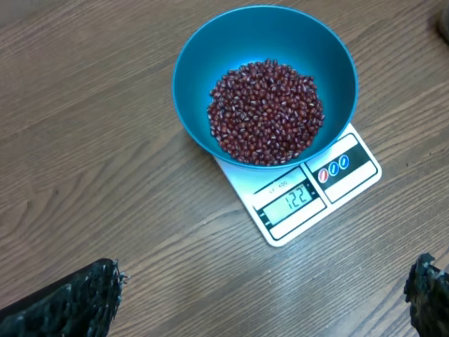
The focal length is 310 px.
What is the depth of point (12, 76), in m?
0.389
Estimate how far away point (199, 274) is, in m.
0.323
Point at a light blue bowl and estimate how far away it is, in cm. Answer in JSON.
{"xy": [265, 82], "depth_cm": 33.6}
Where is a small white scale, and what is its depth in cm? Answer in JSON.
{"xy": [312, 191], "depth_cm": 33.3}
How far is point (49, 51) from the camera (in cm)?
40.1
